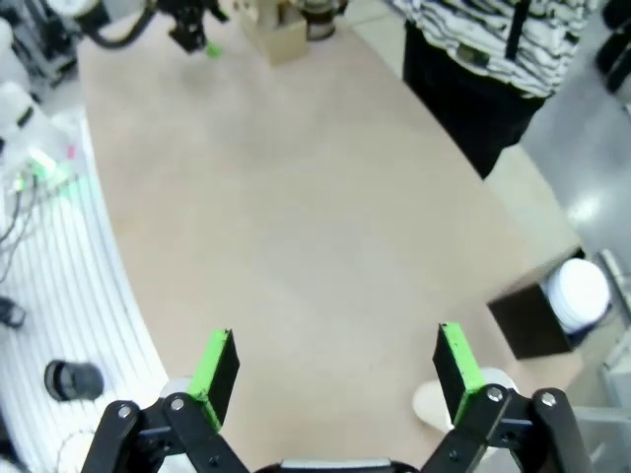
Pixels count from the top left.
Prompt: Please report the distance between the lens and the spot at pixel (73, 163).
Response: 72.1 cm

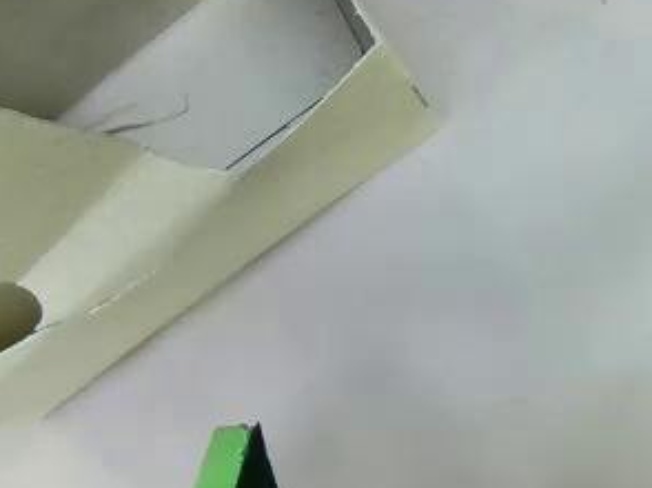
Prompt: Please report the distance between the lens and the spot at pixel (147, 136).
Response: 27.0 cm

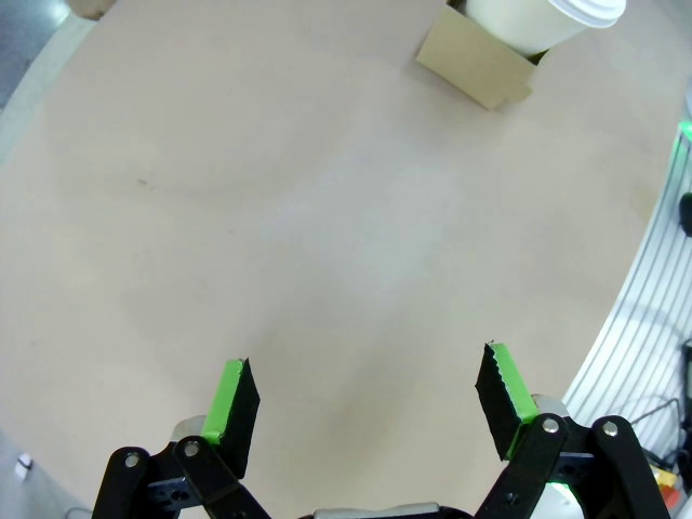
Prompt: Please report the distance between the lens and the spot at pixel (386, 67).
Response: 31.7 cm

